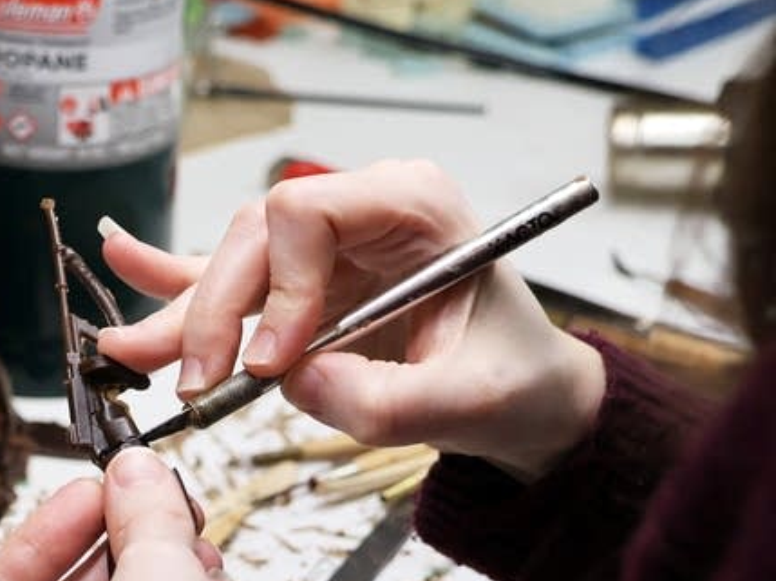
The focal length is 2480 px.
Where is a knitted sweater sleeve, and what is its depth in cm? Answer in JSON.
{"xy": [567, 502], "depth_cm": 71.8}
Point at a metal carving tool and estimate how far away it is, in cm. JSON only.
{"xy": [395, 301], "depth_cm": 65.2}
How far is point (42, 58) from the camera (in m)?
0.855
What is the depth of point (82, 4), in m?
0.845
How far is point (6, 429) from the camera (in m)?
0.832
